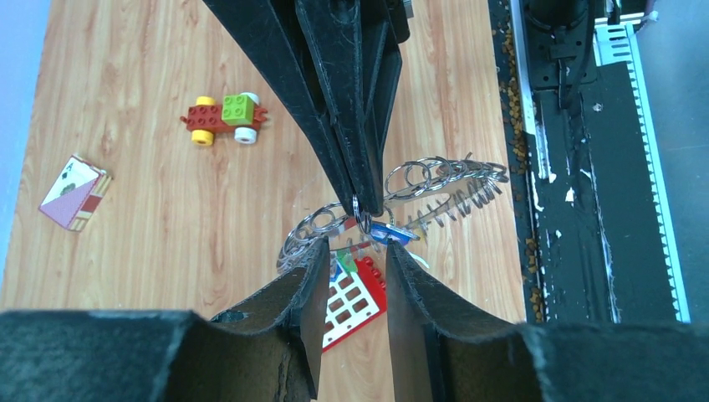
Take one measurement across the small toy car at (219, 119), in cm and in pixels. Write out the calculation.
Physical span ≈ 11.3 cm
Edges: (182, 121), (264, 117)
Apparent span = √((264 - 182)² + (121 - 117)²) = 82 px
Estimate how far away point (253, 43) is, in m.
0.116
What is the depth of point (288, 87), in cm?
12.5
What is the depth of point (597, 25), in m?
0.425
